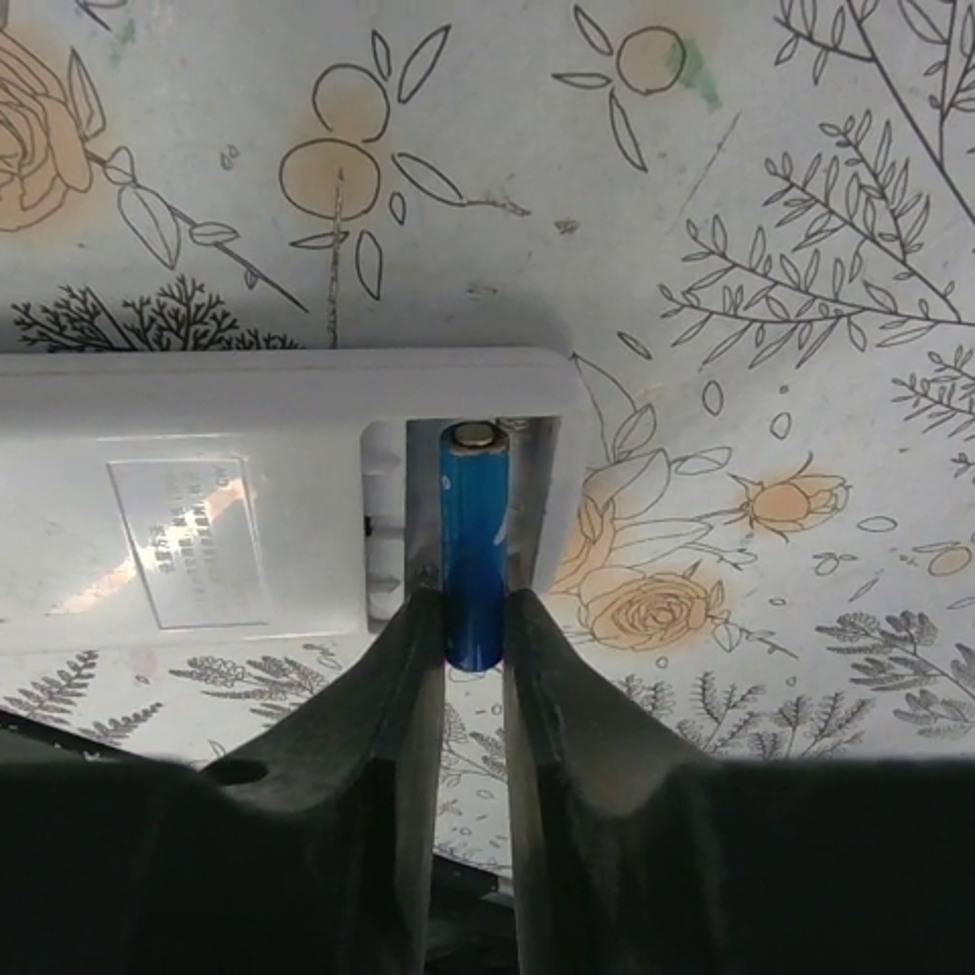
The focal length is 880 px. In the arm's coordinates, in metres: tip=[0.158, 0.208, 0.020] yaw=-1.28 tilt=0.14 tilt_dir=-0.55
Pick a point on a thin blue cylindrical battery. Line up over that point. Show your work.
Thin blue cylindrical battery: pixel (472, 445)
Going straight down, the gripper lands at: (463, 527)
Error right in the image ~ 0.001 m
Error up in the image ~ 0.034 m
Image right, in the arm's axes = (cos(yaw), sin(yaw)) = (cos(-1.28), sin(-1.28)) = (0.287, -0.958)
Image up, in the arm's axes = (-sin(yaw), cos(yaw)) = (0.958, 0.287)
Move = error right * image right + error up * image up = 0.001 * (0.287, -0.958) + 0.034 * (0.958, 0.287) = (0.033, 0.009) m
New position = tip + move = (0.158, 0.208) + (0.033, 0.009) = (0.191, 0.217) m
Distance to move = sqrt(0.033**2 + 0.009**2) = 0.034 m
Lined up to begin with (within 0.02 m)? 0.034 >= 0.02, so no
